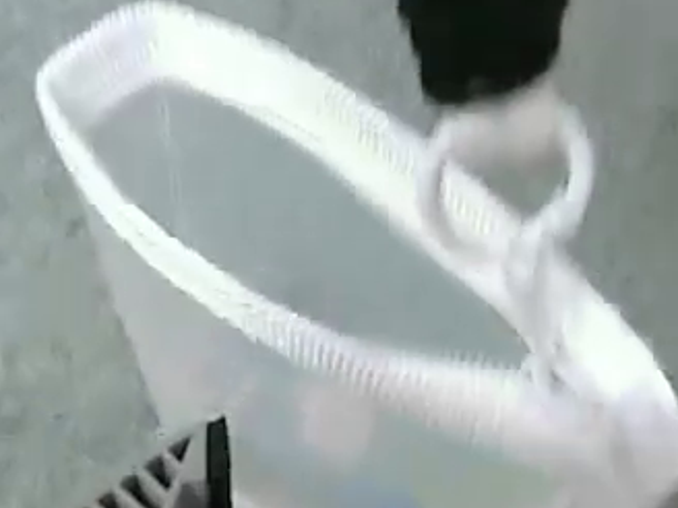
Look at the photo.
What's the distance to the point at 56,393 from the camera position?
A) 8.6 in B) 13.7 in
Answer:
B) 13.7 in
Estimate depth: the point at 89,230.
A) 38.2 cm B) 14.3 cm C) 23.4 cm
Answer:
A) 38.2 cm
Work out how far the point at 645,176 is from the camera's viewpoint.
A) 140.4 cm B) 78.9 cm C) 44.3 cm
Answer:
C) 44.3 cm
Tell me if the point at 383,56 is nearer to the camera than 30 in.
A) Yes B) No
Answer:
A) Yes
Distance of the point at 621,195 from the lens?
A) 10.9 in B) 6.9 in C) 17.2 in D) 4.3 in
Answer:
C) 17.2 in
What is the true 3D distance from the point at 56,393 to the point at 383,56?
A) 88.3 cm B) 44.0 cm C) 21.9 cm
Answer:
C) 21.9 cm
